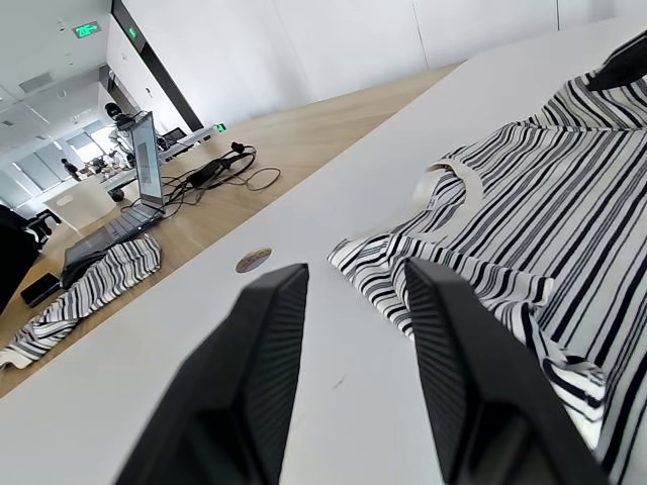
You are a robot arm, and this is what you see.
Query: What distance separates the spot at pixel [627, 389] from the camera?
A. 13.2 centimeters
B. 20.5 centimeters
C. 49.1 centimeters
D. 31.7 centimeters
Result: A. 13.2 centimeters
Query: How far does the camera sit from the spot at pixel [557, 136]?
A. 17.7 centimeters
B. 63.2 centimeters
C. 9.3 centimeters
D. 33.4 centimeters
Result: D. 33.4 centimeters
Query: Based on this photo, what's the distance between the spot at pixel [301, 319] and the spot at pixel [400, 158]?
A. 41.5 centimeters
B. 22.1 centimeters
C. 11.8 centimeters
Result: A. 41.5 centimeters
